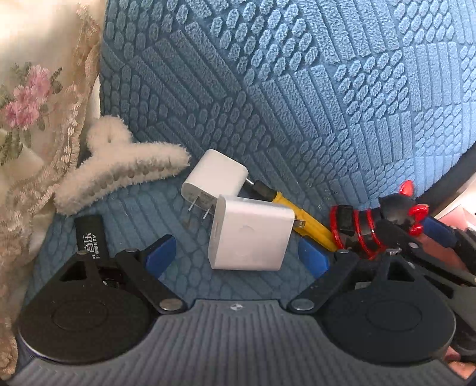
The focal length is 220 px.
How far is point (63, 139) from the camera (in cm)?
12.5
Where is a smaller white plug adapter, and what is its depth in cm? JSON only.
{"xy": [214, 177], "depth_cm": 17.4}
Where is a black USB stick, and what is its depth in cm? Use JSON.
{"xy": [91, 236], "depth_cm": 13.2}
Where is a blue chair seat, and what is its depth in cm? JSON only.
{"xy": [167, 226], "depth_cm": 15.5}
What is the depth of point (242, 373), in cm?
3.6
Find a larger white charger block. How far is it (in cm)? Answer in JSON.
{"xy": [248, 235], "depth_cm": 12.7}
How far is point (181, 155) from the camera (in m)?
0.166
